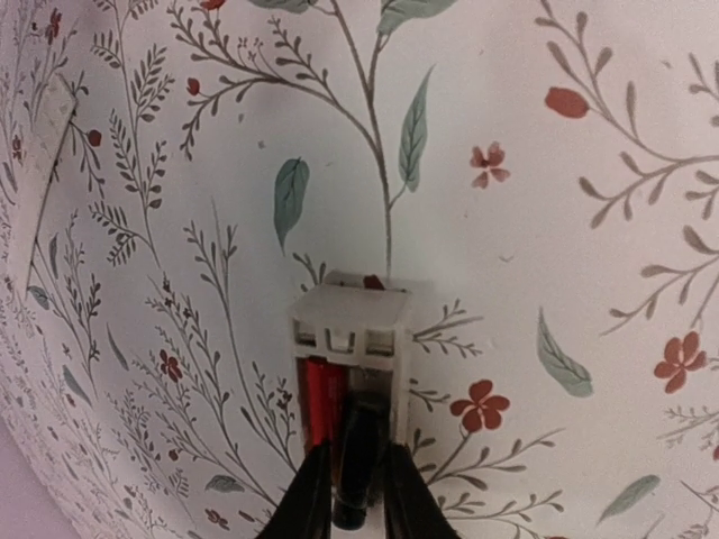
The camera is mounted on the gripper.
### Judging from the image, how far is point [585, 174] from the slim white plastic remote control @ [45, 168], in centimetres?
22.0

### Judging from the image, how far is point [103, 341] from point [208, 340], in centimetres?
7.8

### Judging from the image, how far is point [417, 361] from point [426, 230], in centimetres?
3.8

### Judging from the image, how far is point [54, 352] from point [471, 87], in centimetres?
26.5

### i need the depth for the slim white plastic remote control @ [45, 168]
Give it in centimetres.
14.2

